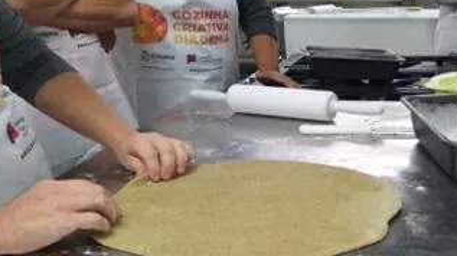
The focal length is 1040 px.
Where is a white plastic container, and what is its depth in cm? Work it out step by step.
Pixel: (364, 29)
Edges: (284, 30), (436, 29)
Span in the image = sqrt((436 - 284)^2 + (30 - 29)^2) = 152 px
Actual span: about 51.2 cm
Depth = focal length * actual span / span in the image = 1040 * 51.2 / 152 = 350.3 cm
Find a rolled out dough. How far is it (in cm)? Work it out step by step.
Pixel: (253, 215)
Edges: (97, 238), (400, 206)
Span in the image = sqrt((400 - 97)^2 + (238 - 206)^2) = 305 px
Actual span: about 45.5 cm
Depth = focal length * actual span / span in the image = 1040 * 45.5 / 305 = 155.1 cm
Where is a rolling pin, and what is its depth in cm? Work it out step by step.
Pixel: (287, 102)
Edges: (191, 94), (382, 110)
Span in the image = sqrt((382 - 191)^2 + (110 - 94)^2) = 192 px
Actual span: about 36.5 cm
Depth = focal length * actual span / span in the image = 1040 * 36.5 / 192 = 197.7 cm
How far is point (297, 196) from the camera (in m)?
1.614
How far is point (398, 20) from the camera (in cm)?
352.5
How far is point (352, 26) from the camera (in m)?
3.487
